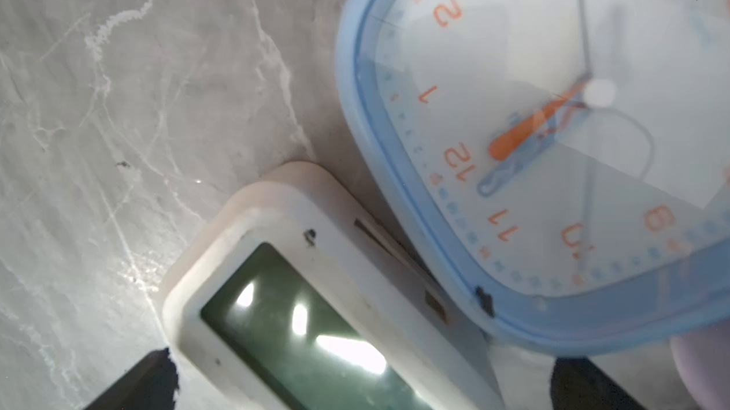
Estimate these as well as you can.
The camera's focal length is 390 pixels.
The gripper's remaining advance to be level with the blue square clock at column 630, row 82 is 1.2 cm.
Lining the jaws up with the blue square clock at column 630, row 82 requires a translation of 5.2 cm to the right and 6.5 cm up.
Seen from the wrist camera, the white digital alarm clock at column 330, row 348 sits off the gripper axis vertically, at 0.5 cm up.
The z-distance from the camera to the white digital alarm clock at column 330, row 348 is 9.5 cm.
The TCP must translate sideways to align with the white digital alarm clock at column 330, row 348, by 0.9 cm to the left.
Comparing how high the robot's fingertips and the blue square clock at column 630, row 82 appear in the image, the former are lower.
